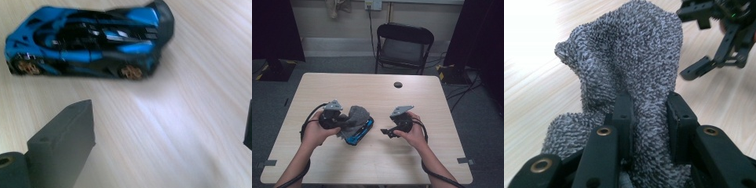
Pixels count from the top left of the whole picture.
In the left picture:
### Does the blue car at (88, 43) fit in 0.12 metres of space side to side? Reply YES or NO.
YES

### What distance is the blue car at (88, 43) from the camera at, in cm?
15.7 centimetres

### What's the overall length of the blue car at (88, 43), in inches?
5.5 inches

